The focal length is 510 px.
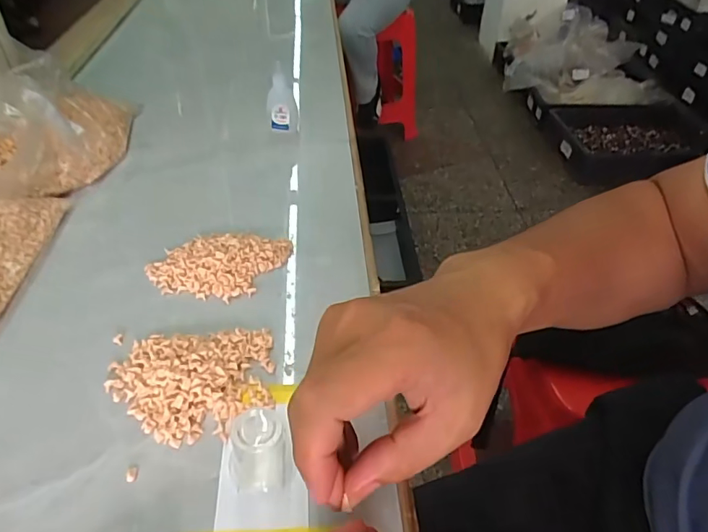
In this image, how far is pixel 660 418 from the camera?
436 millimetres

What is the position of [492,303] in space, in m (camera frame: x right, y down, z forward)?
(0.069, 0.019, 0.257)

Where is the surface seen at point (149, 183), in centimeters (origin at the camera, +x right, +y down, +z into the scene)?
(-20.5, -8.3, 51.4)

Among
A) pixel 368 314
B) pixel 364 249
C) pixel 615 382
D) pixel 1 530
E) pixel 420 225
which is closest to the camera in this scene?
pixel 368 314

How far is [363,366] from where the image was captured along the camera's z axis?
0.205m

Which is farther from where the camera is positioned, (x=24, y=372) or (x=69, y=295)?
(x=69, y=295)

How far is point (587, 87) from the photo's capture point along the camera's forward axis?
2098 millimetres

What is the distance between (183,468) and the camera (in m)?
0.297

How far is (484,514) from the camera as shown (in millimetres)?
402

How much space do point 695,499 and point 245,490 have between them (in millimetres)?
278

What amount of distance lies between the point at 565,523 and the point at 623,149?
5.963 feet

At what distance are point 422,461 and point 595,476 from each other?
24.3 cm

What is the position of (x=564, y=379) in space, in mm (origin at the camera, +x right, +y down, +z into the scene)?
(280, 152, 682)

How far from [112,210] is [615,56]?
7.698ft

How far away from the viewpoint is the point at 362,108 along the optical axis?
5.918 feet

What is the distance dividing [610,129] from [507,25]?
31.56 inches

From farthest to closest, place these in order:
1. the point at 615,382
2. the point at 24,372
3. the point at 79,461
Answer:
1. the point at 615,382
2. the point at 24,372
3. the point at 79,461

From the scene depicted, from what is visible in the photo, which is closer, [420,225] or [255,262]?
[255,262]

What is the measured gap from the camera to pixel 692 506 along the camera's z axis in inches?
12.63

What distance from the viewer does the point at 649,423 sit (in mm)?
437

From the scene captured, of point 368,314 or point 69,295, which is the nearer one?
point 368,314

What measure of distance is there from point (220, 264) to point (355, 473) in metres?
0.222

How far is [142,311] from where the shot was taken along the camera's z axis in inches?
15.05
